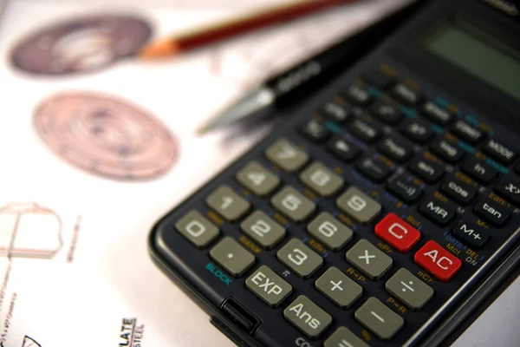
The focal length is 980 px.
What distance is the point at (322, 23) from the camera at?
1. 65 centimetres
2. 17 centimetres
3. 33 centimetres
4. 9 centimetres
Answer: 3. 33 centimetres
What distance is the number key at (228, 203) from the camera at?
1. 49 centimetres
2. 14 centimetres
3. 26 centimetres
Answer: 3. 26 centimetres
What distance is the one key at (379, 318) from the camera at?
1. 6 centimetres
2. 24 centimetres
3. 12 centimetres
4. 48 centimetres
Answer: 2. 24 centimetres
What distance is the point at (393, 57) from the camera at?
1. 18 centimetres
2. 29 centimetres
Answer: 2. 29 centimetres
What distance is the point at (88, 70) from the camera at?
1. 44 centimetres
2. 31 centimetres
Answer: 2. 31 centimetres
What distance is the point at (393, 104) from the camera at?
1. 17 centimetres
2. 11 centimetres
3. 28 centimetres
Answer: 3. 28 centimetres
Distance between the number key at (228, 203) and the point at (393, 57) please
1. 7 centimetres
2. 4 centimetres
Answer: 1. 7 centimetres
